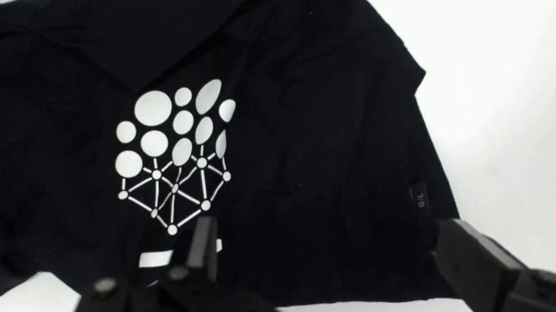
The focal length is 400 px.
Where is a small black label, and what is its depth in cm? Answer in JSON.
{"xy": [419, 189], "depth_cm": 28.4}
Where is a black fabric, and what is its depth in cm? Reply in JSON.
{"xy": [42, 80], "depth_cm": 30.0}
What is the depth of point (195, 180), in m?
0.296
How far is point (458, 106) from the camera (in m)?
0.286
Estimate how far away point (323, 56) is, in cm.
29.2
